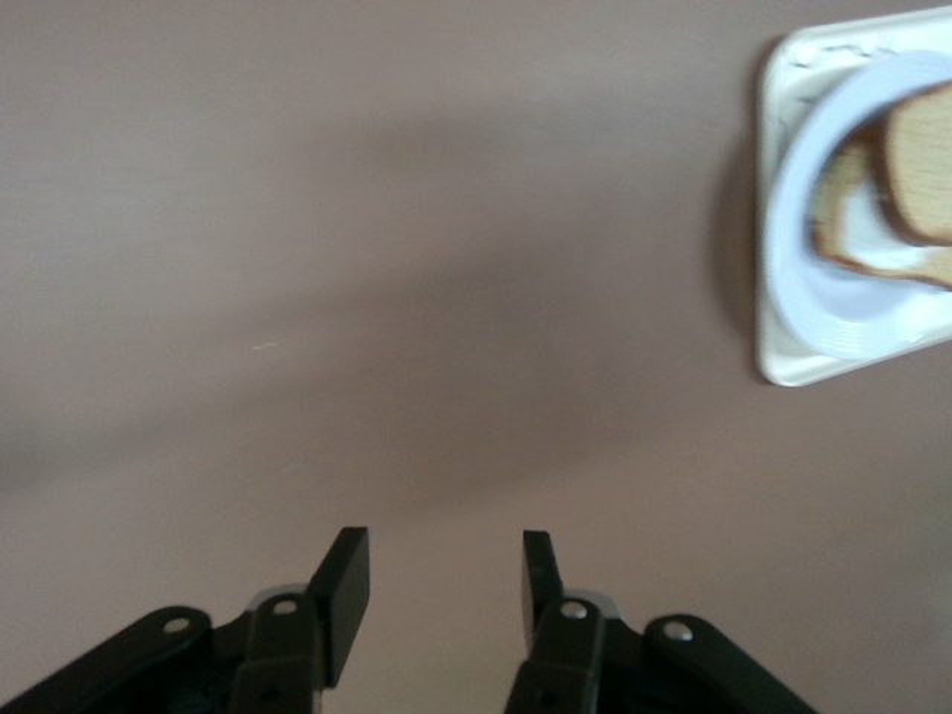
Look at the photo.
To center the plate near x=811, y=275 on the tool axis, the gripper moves 275 mm right and 106 mm up.
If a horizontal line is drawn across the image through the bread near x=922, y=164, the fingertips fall below it.
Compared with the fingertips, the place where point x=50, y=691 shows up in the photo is lower.
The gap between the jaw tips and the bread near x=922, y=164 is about 433 mm.
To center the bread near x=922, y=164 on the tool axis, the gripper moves 311 mm right and 177 mm up.
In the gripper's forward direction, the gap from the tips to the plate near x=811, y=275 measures 306 mm.
